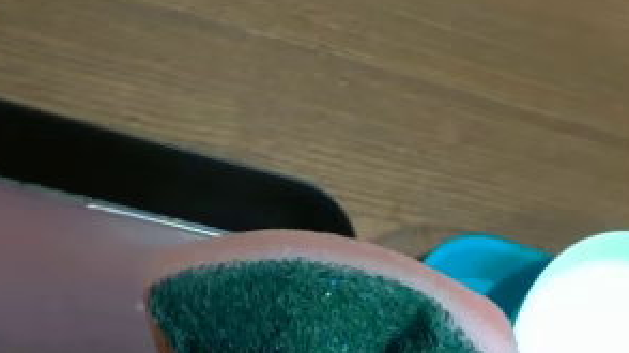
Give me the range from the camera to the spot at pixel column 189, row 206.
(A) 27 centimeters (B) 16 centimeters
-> A
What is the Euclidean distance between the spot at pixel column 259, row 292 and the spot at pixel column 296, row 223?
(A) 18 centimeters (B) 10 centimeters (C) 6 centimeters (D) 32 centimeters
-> A
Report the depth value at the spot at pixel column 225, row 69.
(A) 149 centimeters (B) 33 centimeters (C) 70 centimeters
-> B
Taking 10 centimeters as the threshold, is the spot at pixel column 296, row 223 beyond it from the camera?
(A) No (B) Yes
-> B
